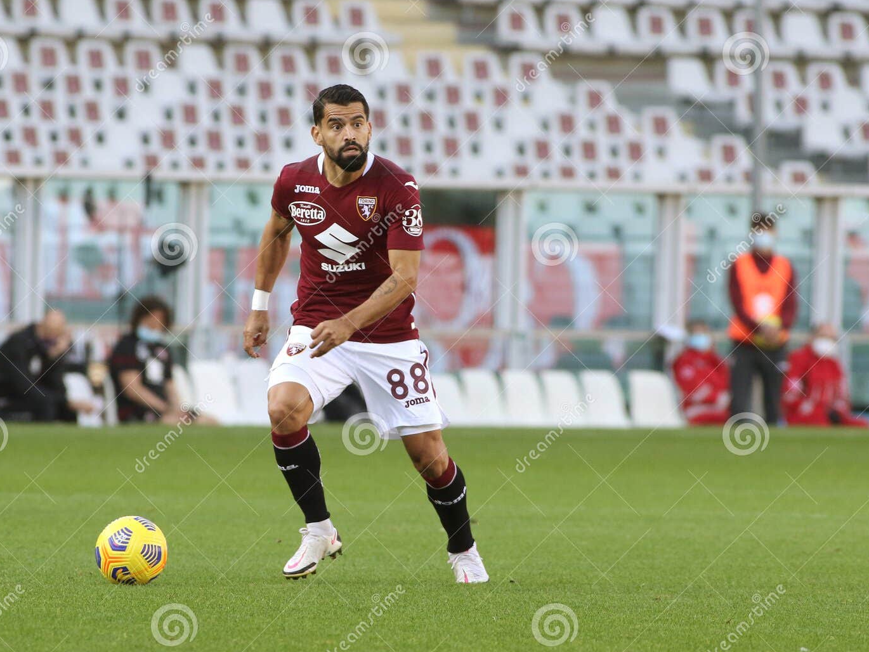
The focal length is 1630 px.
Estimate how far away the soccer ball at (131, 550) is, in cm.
673.8
